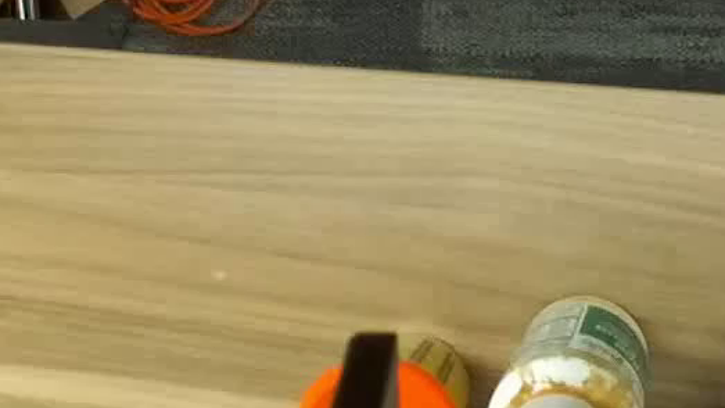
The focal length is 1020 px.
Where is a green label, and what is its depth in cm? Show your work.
Position in the image: (605, 333)
Edges: (584, 313), (646, 361)
Span in the image = sqrt((646 - 584)**2 + (361 - 313)**2) = 78 px
True span ~ 2.4 cm
Distance from the camera = focal length * true span / span in the image = 1020 * 2.4 / 78 = 31.4 cm
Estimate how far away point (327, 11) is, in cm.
143.8
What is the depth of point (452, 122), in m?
0.34
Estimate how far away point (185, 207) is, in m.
0.36
